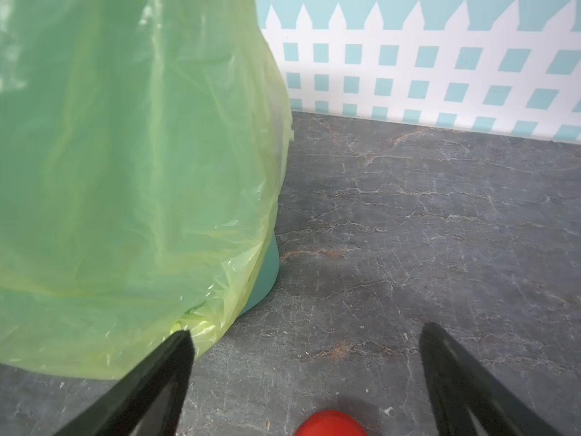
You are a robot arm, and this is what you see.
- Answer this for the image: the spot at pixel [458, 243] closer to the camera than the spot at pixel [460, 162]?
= yes
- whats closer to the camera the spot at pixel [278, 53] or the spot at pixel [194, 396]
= spot at pixel [194, 396]
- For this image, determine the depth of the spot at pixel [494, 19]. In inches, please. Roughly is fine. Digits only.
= 13
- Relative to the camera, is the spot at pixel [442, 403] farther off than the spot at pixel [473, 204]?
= no
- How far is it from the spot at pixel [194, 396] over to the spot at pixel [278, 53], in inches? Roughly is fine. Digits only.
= 21
